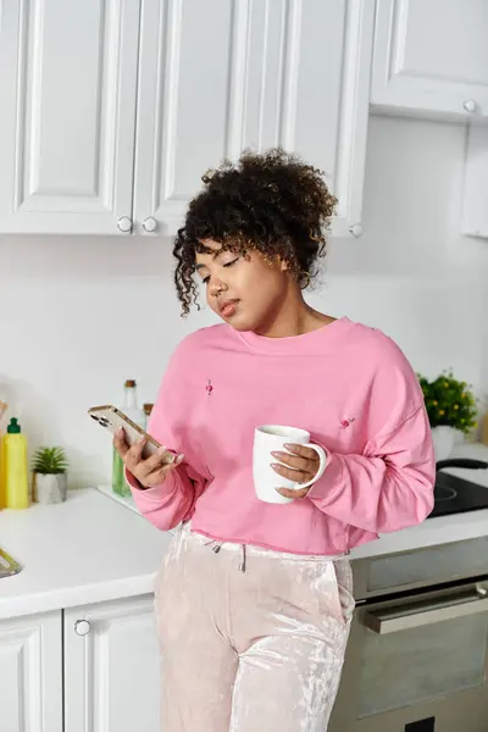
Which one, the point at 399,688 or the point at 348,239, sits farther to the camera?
the point at 348,239

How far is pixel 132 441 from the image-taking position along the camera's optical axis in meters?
1.49

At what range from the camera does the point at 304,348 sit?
1.58 meters

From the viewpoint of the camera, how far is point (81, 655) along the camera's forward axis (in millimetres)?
1827

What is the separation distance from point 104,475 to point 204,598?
0.94 m

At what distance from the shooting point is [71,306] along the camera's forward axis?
7.66ft

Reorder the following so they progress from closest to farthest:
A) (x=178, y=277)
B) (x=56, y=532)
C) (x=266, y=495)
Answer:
(x=266, y=495)
(x=178, y=277)
(x=56, y=532)

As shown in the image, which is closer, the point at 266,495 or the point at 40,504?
the point at 266,495

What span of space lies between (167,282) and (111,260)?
0.16m

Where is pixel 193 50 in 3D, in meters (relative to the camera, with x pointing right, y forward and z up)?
(-0.10, 2.00, 0.63)

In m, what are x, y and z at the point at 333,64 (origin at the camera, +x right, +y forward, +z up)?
(0.19, 2.18, 0.65)

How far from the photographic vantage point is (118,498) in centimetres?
232

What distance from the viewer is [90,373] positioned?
7.84 feet

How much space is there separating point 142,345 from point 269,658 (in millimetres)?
1104

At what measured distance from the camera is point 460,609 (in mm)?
2260

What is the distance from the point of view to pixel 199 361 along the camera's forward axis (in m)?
1.66

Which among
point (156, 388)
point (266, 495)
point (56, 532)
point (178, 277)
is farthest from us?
point (156, 388)

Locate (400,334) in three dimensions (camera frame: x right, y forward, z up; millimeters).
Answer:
(447, 2871, 89)

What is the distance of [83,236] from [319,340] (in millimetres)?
914

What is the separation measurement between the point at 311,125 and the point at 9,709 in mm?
1318

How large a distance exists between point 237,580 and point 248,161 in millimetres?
649

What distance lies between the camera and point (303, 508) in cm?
156

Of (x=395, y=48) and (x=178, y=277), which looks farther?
(x=395, y=48)
